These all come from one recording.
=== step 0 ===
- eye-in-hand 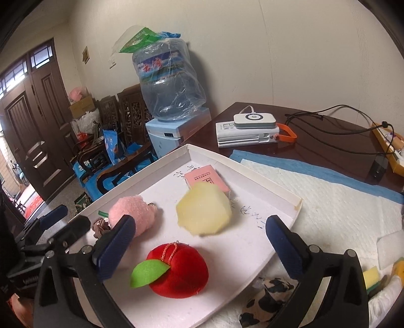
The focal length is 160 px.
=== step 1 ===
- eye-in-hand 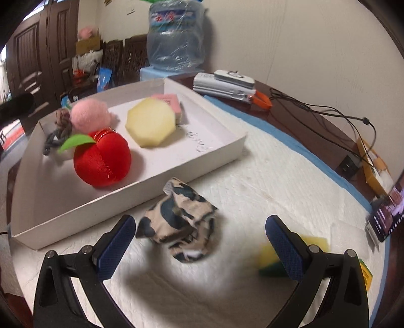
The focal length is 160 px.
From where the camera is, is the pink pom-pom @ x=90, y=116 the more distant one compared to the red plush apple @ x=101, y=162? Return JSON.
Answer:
{"value": true}
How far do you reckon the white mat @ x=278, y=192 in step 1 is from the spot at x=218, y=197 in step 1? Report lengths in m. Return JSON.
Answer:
{"value_m": 0.079}
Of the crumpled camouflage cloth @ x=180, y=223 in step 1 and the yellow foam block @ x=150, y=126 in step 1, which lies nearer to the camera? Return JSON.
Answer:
{"value": "crumpled camouflage cloth"}
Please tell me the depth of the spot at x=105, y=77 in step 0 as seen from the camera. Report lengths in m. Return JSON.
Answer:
{"value_m": 1.208}
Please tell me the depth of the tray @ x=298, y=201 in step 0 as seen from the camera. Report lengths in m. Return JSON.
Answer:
{"value_m": 0.169}
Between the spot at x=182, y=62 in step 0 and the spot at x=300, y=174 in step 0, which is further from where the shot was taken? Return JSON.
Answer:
{"value": "spot at x=182, y=62 in step 0"}
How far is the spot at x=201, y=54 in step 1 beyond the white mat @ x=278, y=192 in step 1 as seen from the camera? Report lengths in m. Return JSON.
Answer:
{"value_m": 0.406}
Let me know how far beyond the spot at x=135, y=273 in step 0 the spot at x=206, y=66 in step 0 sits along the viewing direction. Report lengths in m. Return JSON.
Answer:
{"value_m": 0.522}
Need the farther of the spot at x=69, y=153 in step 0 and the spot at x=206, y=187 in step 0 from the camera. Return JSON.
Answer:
{"value": "spot at x=69, y=153 in step 0"}
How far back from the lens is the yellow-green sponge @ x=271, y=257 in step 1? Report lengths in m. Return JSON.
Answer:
{"value_m": 0.114}
